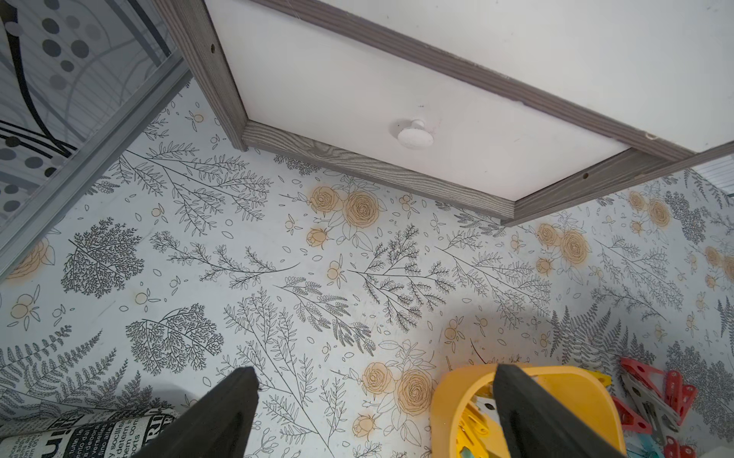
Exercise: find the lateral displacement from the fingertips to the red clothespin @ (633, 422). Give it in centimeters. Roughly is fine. 29 to the right
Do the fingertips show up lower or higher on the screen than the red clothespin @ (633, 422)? higher
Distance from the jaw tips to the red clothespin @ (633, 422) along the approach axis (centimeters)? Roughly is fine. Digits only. 10
